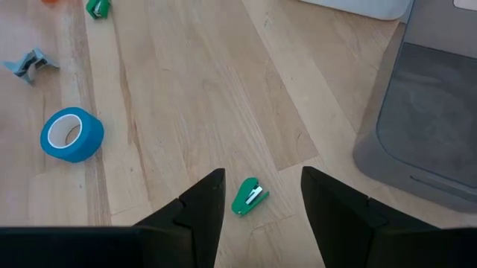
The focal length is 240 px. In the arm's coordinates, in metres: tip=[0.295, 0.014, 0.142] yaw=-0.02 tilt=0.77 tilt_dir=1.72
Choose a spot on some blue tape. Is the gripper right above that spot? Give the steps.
Blue tape: pixel (75, 152)
Where the gripper would land: (273, 209)
Offset right in the picture ≈ -0.217 m
Offset up in the picture ≈ 0.061 m
Picture right, in the arm's axes = (cos(yaw), sin(yaw)) = (cos(-0.02), sin(-0.02)) = (1.000, -0.020)
Picture up, in the arm's axes = (-sin(yaw), cos(yaw)) = (0.020, 1.000)
Move = offset right · picture right + offset up · picture up = -0.217 · (1.000, -0.020) + 0.061 · (0.020, 1.000) = (-0.216, 0.065) m
Goal = tip + move = (0.295, 0.014) + (-0.216, 0.065) = (0.079, 0.079) m
Distance to move = √((-0.216)² + 0.065²) = 0.226 m
Lined up (within 0.02 m)? 0.226 ≥ 0.02, so no
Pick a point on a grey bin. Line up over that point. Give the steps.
Grey bin: pixel (414, 152)
Where the gripper would land: (273, 209)
Offset right in the picture ≈ 0.147 m
Offset up in the picture ≈ 0.054 m
Picture right, in the arm's axes = (cos(yaw), sin(yaw)) = (cos(-0.02), sin(-0.02)) = (1.000, -0.020)
Picture up, in the arm's axes = (-sin(yaw), cos(yaw)) = (0.020, 1.000)
Move = offset right · picture right + offset up · picture up = 0.147 · (1.000, -0.020) + 0.054 · (0.020, 1.000) = (0.148, 0.051) m
Goal = tip + move = (0.295, 0.014) + (0.148, 0.051) = (0.443, 0.065) m
Distance to move = √(0.148² + 0.051²) = 0.157 m
Lined up to begin with (within 0.02 m)? 0.157 ≥ 0.02, so no
